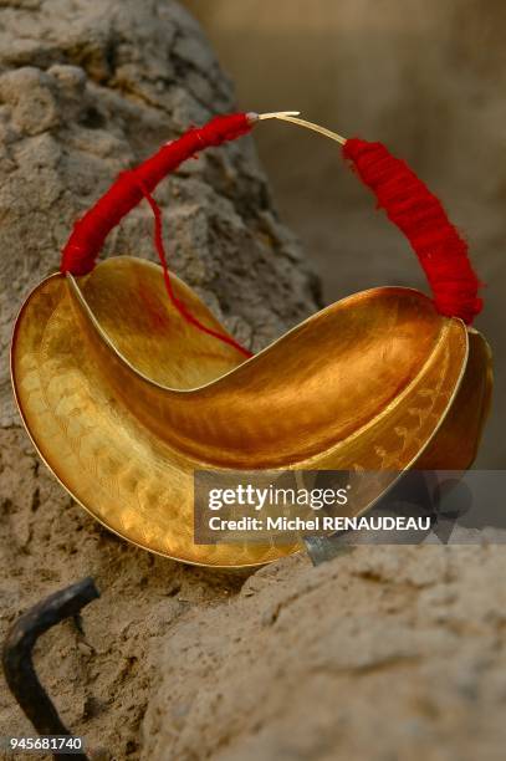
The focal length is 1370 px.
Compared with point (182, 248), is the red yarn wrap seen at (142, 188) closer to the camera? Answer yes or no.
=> yes
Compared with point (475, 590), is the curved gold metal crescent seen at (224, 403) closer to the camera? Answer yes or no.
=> no
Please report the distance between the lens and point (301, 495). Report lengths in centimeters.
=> roughly 27.6 cm
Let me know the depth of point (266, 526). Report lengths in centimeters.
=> roughly 27.6 cm
